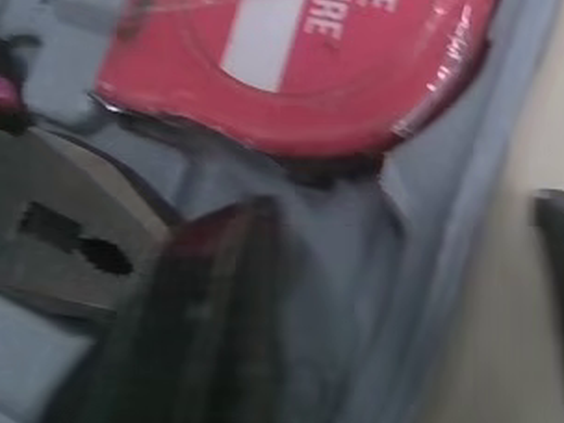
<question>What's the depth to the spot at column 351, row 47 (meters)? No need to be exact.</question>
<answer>about 0.10 m</answer>
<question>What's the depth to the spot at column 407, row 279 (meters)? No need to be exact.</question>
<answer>about 0.10 m</answer>
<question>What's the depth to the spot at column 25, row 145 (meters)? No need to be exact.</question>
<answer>about 0.12 m</answer>
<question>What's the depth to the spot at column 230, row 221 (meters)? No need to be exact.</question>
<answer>about 0.08 m</answer>
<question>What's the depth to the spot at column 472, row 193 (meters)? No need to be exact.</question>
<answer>about 0.10 m</answer>
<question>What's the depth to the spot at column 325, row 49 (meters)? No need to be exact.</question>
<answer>about 0.11 m</answer>
